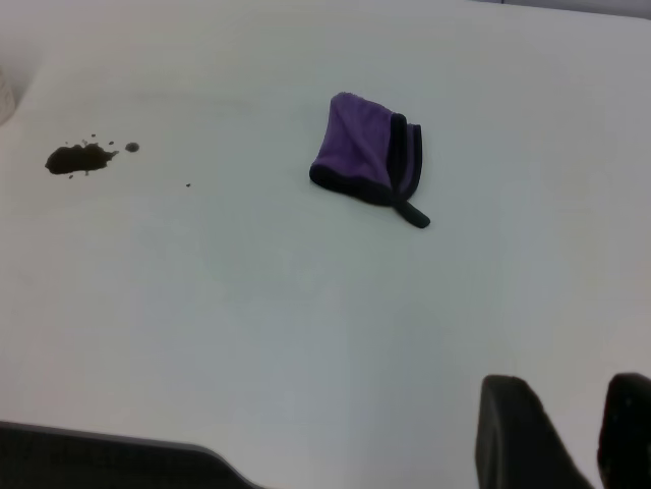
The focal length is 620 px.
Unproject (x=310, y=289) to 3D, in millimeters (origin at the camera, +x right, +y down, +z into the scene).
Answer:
(-8, 35, 540)

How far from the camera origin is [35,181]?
1.959ft

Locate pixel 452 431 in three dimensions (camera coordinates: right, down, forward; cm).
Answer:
(10.1, 13.9, 47.7)

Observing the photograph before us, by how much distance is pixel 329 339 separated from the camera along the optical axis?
0.515 meters

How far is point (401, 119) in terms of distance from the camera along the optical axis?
0.615 m

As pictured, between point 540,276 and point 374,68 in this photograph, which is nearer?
point 540,276

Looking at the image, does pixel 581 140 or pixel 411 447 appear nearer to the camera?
pixel 411 447

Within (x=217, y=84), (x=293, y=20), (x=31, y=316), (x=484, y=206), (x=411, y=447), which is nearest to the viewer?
(x=411, y=447)

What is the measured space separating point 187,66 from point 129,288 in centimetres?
27.8

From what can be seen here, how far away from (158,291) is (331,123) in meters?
0.240

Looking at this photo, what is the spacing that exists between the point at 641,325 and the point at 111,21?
2.092 feet

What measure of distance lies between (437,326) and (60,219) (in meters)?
0.355

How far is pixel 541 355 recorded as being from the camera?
51.1 centimetres

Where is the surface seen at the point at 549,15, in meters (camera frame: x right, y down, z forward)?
(0.273, -0.278, 0.742)

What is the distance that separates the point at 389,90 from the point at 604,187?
0.787 ft

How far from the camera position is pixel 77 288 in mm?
537

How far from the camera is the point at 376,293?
0.539 metres

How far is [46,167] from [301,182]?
248mm

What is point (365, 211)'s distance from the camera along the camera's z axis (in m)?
0.585

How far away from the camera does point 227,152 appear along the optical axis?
2.036 feet

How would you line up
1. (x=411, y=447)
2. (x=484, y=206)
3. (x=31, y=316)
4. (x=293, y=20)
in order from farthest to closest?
(x=293, y=20)
(x=484, y=206)
(x=31, y=316)
(x=411, y=447)

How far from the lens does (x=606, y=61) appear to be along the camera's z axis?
0.701 metres
